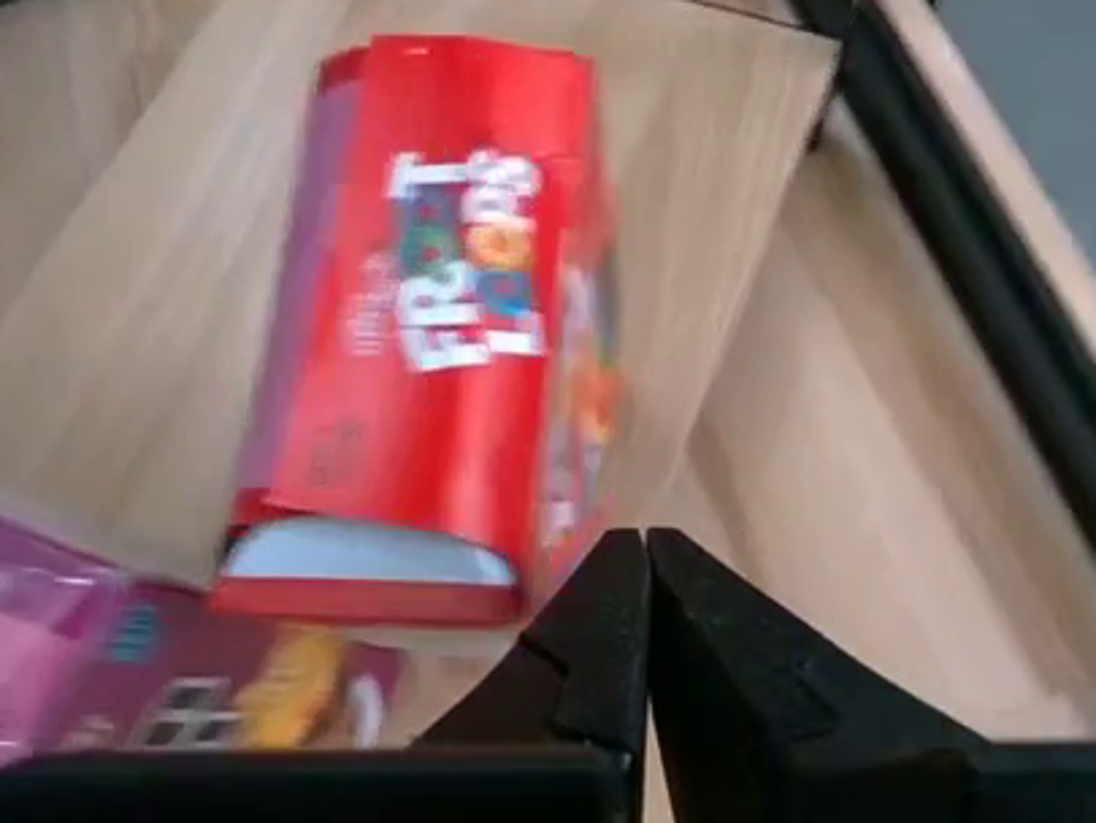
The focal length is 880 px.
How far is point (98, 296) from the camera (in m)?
0.250
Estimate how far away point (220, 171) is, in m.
0.261
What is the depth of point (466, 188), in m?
0.103
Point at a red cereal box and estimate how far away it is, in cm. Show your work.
Position in the image: (434, 410)
Edge pixels: (391, 621), (507, 45)
Span in pixels = √((507 − 391)² + (621 − 45)²) = 588 px
True span ≈ 7.1 cm
Distance from the camera = focal length × true span / span in pixels = 880 × 7.1 / 588 = 10.6 cm
